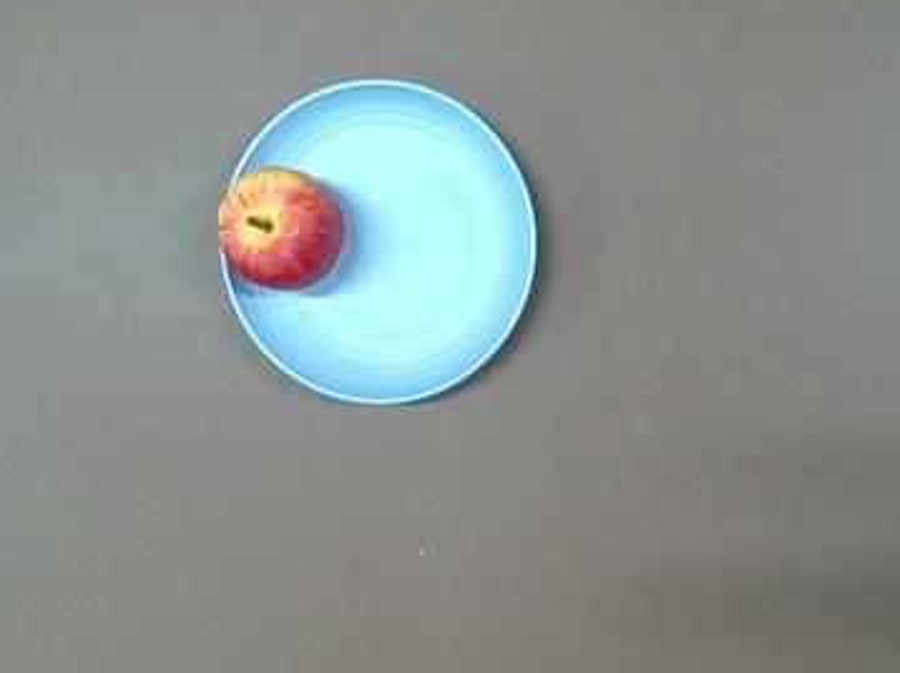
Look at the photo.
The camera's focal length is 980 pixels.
Query: Give me the direct distance from the small red apple at x=280, y=217 to the blue plate at x=426, y=292. Roughly is fine.
Result: They're about 10 cm apart.
Query: Does the small red apple fit in 4 cm of space side to side? Reply YES or NO.
Result: NO.
